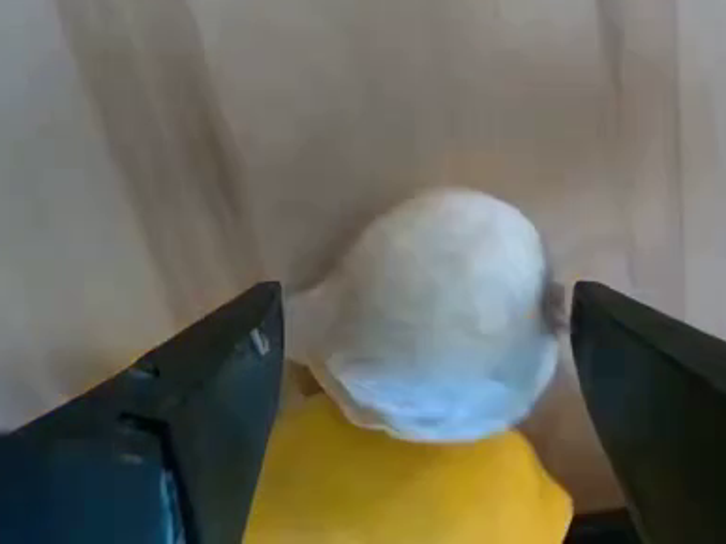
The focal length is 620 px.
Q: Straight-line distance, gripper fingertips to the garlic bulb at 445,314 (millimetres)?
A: 8 mm.
